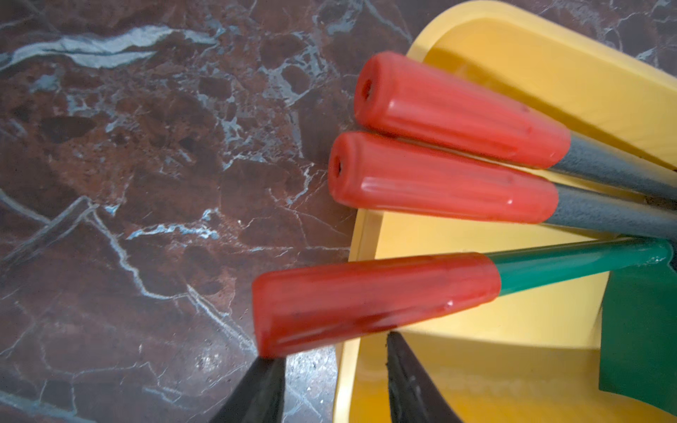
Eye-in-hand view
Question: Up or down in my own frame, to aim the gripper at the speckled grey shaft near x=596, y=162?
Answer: up

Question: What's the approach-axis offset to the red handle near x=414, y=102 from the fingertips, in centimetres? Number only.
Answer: 2.6

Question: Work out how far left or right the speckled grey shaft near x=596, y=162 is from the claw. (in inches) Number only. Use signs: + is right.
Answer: 5.6

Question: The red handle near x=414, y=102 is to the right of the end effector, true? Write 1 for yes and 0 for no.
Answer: 1

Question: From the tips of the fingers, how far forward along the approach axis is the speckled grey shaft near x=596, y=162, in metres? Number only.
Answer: 0.064

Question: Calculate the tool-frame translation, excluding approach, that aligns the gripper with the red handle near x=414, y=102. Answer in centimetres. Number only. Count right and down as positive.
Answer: (2.7, -8.2)

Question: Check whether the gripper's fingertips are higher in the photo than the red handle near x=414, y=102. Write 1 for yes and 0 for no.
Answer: 0

